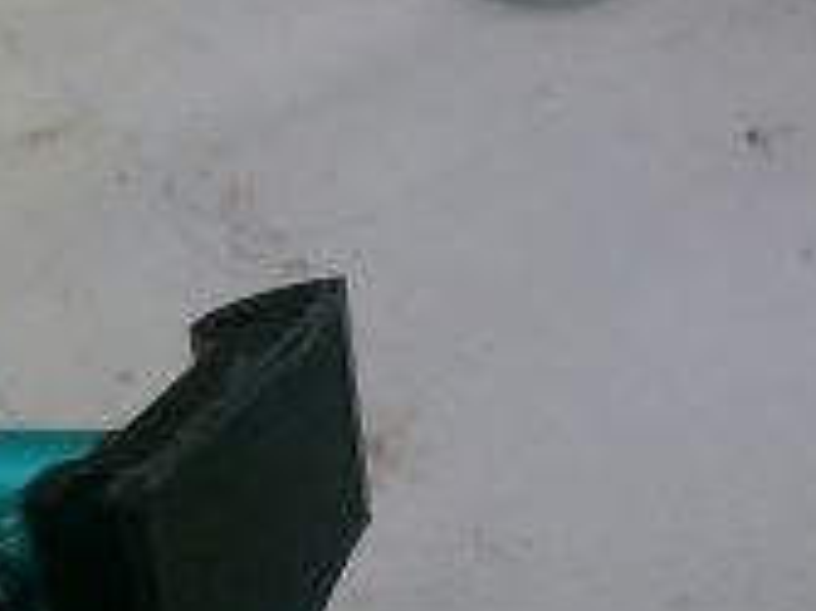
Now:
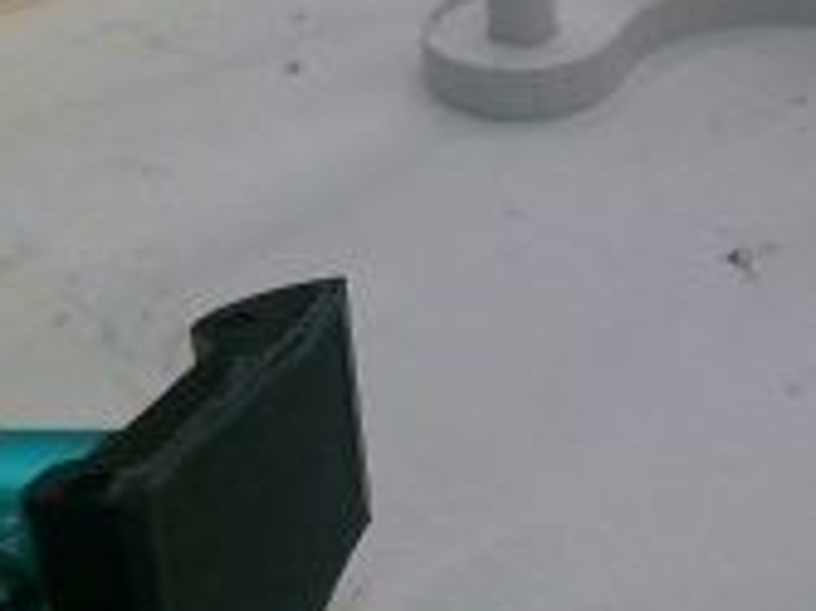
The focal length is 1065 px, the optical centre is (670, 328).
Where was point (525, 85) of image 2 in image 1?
out of view
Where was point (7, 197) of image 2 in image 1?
[64, 65]
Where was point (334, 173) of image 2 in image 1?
[373, 51]
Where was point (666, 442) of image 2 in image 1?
[688, 295]
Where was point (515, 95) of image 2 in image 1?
out of view
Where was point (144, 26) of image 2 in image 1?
out of view
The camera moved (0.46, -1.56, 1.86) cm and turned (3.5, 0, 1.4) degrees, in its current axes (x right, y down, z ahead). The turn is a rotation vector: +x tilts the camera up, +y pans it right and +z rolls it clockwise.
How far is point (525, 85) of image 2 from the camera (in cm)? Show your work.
In image 1: out of view, so can't triangulate
Depth ≈ 29.3 cm
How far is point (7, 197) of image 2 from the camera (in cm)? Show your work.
In image 1: (64, 65)
Lens distortion: small
Corrected for the turn = (64, 65) rotated by (-3.5, 0, -1.4) degrees = (66, 148)
Parallax in x = 66 - 7 = 59 px
Pixels from centre = 66 - 670 = -604 px
Depth = (focal length * move right - pixels from centre * move ahead) / parallax = (1065 * 0.46 - (-604) * 1.86) / 59 = (489.9 - (-1123.44)) / 59 = 1613.34 / 59 = 27.3 cm
